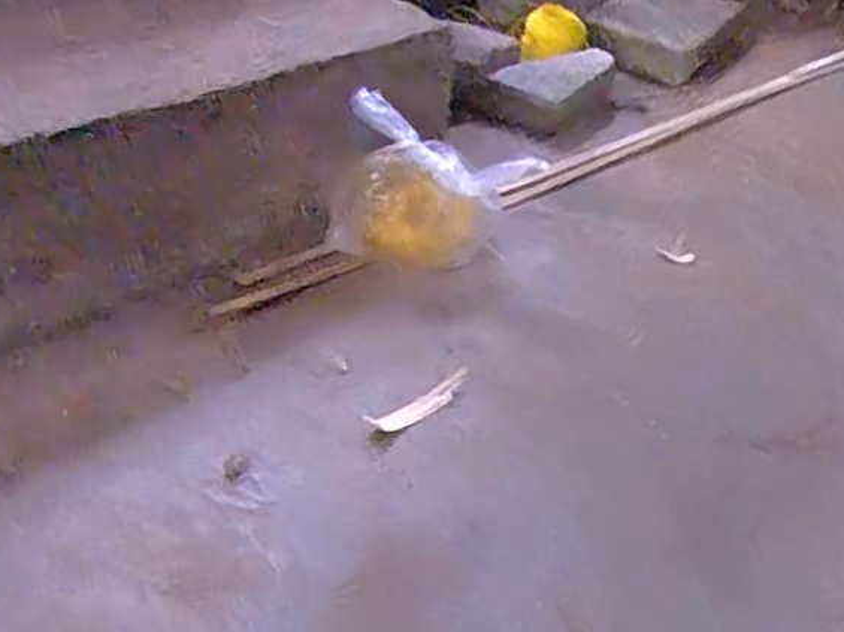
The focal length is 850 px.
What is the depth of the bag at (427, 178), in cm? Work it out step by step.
Edge pixels: (355, 90), (546, 168)
Actual size: about 21.1 cm
Apparent size = sqrt((546 - 355)^2 + (168 - 90)^2) = 206 px
Distance from the camera = focal length * actual size / apparent size = 850 * 21.1 / 206 = 87.1 cm
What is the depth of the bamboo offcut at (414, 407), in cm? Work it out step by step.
Edge pixels: (367, 423), (467, 371)
Actual size: about 10.0 cm
Apparent size = sqrt((467 - 367)^2 + (423 - 371)^2) = 113 px
Distance from the camera = focal length * actual size / apparent size = 850 * 10.0 / 113 = 75.2 cm
